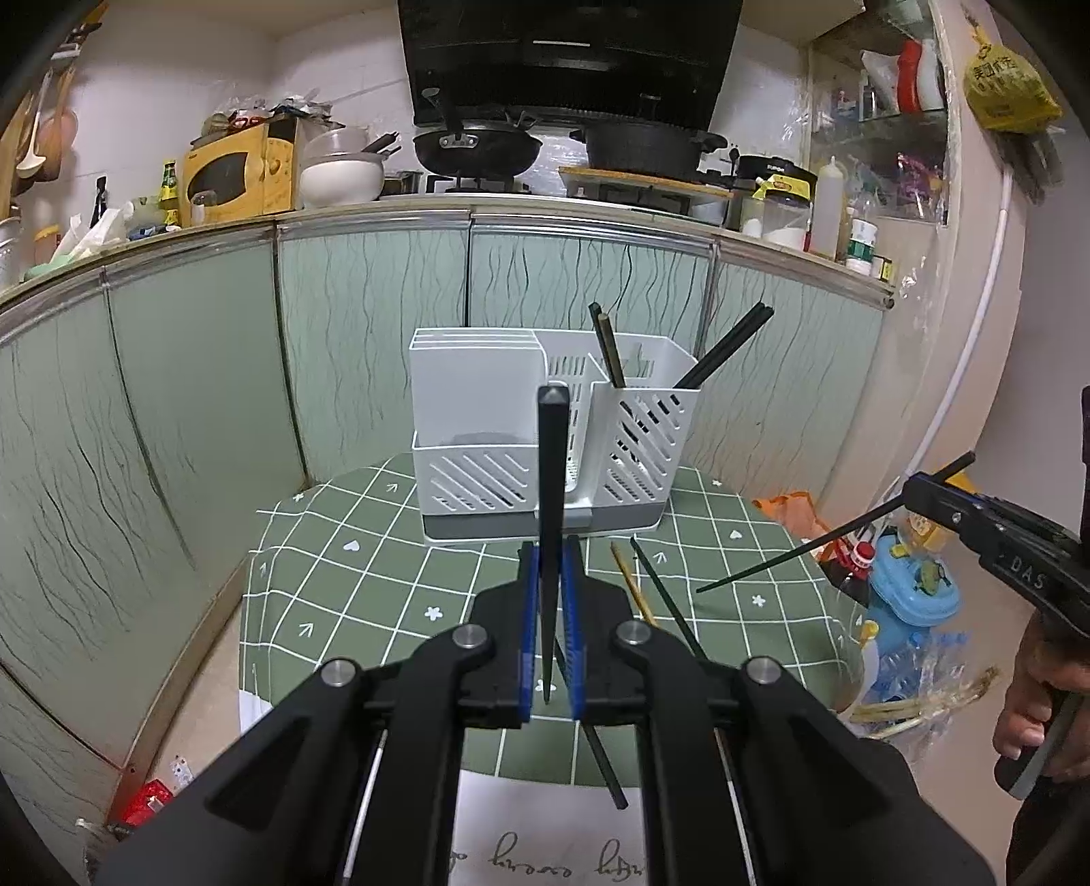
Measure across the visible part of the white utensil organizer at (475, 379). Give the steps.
Actual size ≈ 23.8 cm
Edge pixels: (414, 436), (689, 426)
Size in pixels = √((689 − 414)² + (436 − 426)²) = 275 px
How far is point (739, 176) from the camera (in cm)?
88.3
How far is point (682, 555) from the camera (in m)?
0.396
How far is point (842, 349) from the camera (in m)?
0.706
